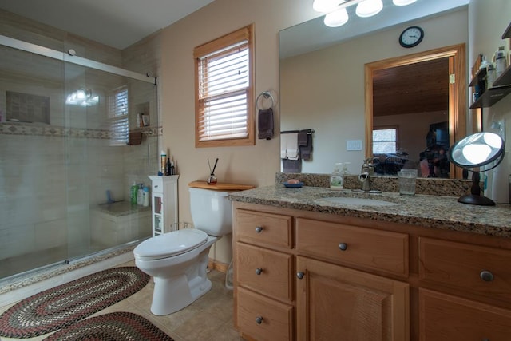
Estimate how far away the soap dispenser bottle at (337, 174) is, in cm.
143.6
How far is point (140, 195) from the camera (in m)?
2.750
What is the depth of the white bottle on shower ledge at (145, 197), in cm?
271.7
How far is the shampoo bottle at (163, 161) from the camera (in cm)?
238.7
